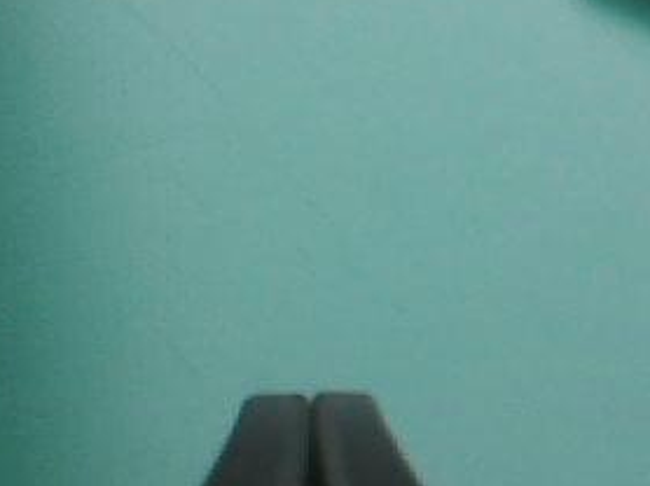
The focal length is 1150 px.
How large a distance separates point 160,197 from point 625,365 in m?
0.20

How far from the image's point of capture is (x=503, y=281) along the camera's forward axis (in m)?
0.47

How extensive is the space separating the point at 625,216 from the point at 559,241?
3.4 centimetres

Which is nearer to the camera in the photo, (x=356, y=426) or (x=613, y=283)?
(x=356, y=426)

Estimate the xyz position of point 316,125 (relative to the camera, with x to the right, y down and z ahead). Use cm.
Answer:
(-0.4, -5.2, 50.7)

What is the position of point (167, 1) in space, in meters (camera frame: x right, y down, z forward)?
(-0.074, -0.114, 0.538)

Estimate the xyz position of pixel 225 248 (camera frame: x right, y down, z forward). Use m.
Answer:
(-0.040, 0.002, 0.467)

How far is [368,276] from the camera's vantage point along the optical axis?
467mm

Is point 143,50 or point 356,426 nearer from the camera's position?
point 356,426

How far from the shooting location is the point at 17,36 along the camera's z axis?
516mm

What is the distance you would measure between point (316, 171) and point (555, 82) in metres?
0.13

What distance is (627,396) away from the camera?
1.480ft

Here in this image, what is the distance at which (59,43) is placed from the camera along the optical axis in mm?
517

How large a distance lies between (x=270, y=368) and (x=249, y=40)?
16.8cm

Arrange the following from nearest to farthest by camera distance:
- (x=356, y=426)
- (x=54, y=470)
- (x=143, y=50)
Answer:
(x=356, y=426), (x=54, y=470), (x=143, y=50)

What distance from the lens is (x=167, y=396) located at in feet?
1.41

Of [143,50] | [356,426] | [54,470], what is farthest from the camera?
[143,50]

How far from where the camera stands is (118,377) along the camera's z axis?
1.415ft

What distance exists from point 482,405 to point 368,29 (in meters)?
0.20

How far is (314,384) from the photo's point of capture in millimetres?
439

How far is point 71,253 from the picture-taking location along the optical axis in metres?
0.46

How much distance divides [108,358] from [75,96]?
0.424ft

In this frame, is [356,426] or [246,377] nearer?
[356,426]
